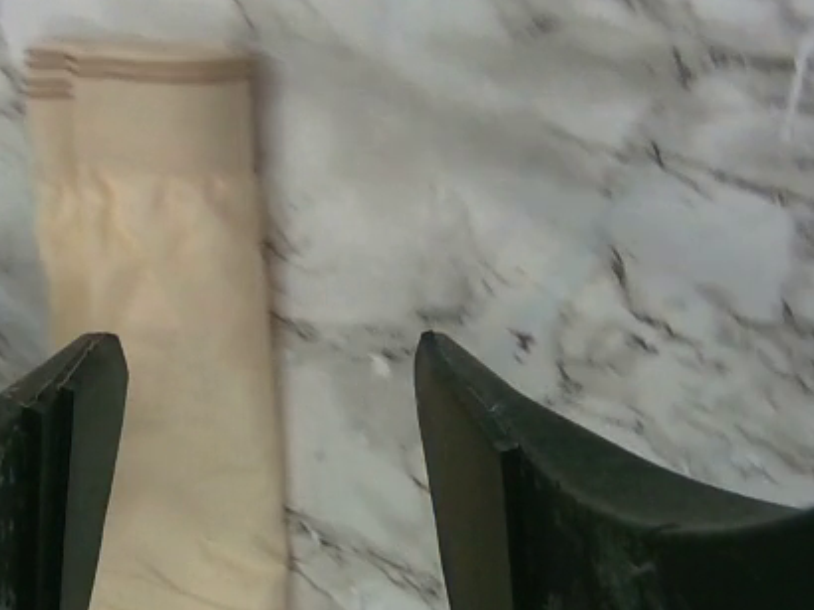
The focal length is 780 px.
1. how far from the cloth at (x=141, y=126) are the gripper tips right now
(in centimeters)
10.5 cm
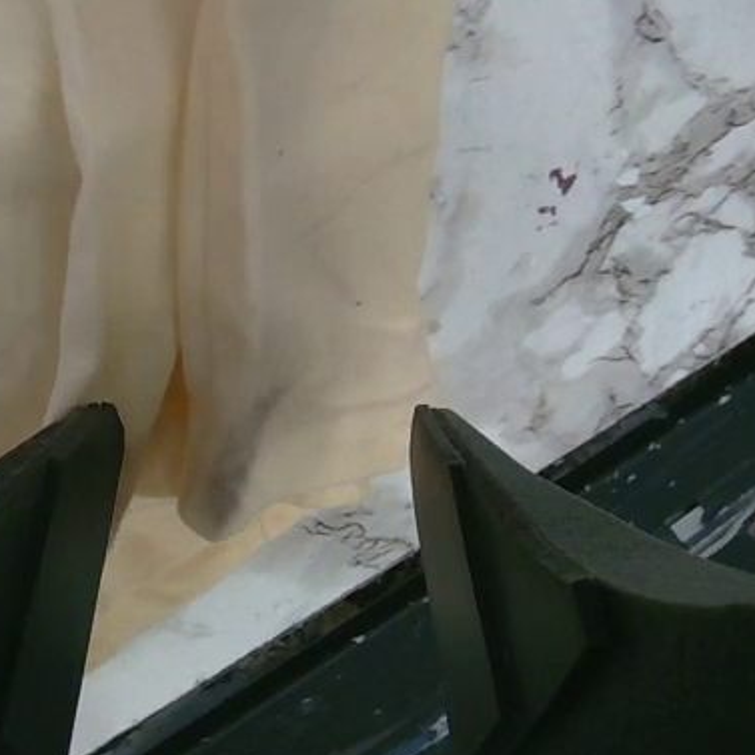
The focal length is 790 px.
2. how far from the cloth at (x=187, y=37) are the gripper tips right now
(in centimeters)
7.5 cm
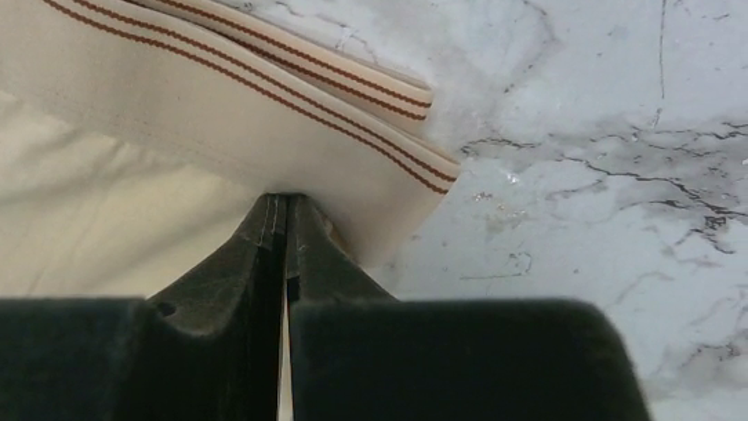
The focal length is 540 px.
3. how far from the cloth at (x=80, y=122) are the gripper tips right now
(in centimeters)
6.2 cm
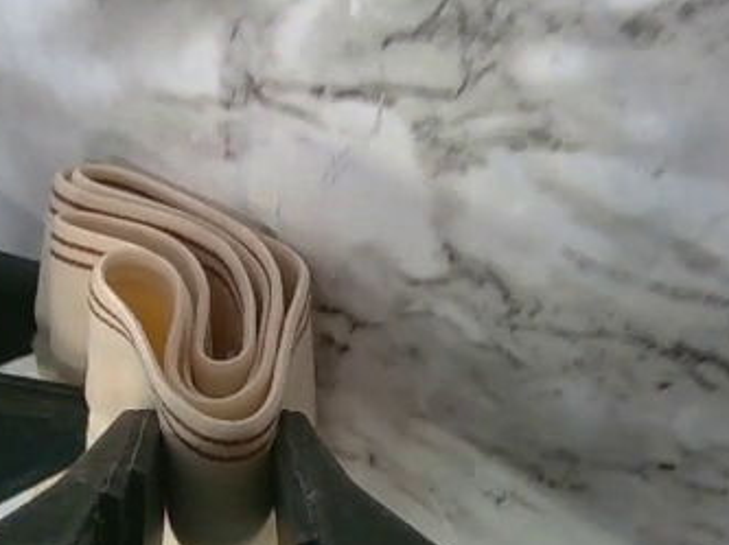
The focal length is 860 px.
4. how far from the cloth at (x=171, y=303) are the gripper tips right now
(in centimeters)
2.4 cm
